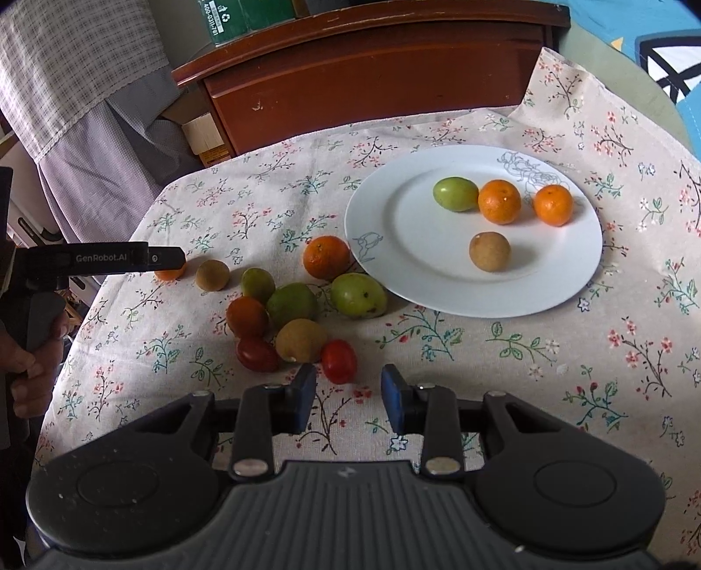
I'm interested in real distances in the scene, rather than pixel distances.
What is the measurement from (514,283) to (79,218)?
752 mm

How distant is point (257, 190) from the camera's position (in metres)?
0.352

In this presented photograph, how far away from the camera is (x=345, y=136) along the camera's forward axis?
36.8cm

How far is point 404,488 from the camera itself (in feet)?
0.167

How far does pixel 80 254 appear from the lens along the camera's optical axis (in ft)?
0.494

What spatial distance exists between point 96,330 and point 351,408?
11.38 inches

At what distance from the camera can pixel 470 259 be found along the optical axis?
21.3 centimetres

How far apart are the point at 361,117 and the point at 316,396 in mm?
345

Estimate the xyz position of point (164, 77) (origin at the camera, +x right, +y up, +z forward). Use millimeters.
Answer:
(-384, 459, 496)

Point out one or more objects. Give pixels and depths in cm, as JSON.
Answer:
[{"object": "white plate", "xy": [407, 272], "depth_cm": 21.1}, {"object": "red tomato", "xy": [338, 360], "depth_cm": 17.7}, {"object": "green fruit", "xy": [358, 295], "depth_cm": 19.6}, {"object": "brown fruit", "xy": [490, 251], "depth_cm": 18.7}]

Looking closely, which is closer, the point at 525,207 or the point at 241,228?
the point at 525,207

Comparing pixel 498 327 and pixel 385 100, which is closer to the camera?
pixel 498 327

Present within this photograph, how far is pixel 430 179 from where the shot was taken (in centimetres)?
28.0

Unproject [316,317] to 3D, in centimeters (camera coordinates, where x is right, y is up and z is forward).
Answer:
(-1.9, -1.5, 21.7)

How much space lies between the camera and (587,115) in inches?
9.00

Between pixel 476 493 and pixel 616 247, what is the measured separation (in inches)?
9.81

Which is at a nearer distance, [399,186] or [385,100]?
[399,186]

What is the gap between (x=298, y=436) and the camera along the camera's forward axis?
16.7 centimetres
